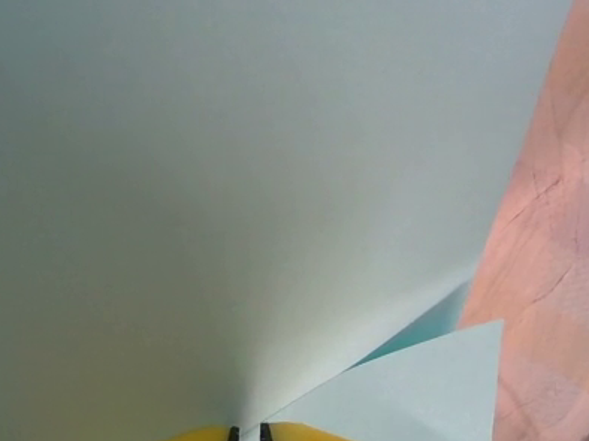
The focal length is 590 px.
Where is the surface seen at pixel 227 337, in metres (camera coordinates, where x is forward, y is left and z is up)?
(0.082, 0.009, -0.016)

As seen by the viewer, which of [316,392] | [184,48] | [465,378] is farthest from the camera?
[465,378]

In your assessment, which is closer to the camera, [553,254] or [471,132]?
[471,132]

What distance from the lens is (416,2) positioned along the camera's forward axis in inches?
3.19

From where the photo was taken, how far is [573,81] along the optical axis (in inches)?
5.26

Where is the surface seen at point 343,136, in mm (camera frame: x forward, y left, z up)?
(82, -7, 11)

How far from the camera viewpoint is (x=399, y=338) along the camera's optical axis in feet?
0.407

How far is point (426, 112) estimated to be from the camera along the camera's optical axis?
0.310 ft

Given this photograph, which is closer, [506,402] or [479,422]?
[479,422]

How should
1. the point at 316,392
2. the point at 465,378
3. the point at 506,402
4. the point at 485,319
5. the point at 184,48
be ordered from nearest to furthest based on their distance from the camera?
the point at 184,48
the point at 316,392
the point at 465,378
the point at 485,319
the point at 506,402

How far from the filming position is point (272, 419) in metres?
0.101

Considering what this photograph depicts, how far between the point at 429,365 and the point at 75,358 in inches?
3.23

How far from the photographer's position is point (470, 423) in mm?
142

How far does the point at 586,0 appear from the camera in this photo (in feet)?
0.397

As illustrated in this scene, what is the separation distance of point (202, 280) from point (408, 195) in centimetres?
4.3

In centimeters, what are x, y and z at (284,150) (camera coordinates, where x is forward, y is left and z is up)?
(7.4, 0.1, 0.9)

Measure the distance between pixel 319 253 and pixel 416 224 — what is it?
2.6 centimetres

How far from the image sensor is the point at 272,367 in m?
0.093

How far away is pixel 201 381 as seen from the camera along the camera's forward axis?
0.267ft

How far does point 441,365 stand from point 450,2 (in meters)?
0.075

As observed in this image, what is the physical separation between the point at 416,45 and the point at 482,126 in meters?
0.032

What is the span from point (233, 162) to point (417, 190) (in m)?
0.044

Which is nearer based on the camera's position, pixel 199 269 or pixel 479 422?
pixel 199 269
